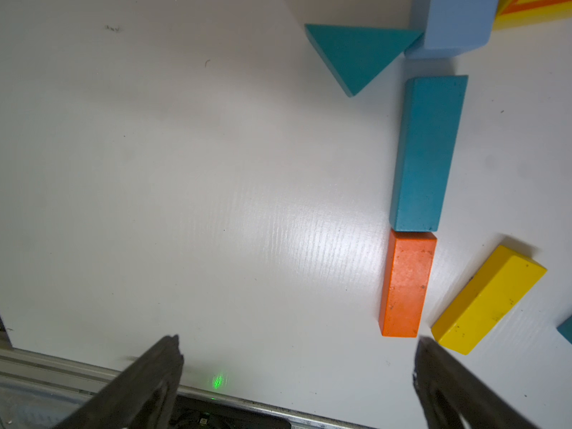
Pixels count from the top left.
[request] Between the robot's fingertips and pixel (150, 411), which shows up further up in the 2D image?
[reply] the robot's fingertips
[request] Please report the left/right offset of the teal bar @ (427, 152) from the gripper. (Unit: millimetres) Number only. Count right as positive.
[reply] 80
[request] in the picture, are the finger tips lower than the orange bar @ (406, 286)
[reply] yep
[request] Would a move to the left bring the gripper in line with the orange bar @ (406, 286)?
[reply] nope
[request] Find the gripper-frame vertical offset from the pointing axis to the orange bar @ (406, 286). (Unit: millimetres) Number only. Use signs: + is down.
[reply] 42
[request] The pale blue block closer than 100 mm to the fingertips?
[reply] nope
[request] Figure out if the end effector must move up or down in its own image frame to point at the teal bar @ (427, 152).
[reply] up
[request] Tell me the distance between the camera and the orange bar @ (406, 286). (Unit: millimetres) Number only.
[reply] 184
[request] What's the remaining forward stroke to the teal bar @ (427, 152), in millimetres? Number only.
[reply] 85
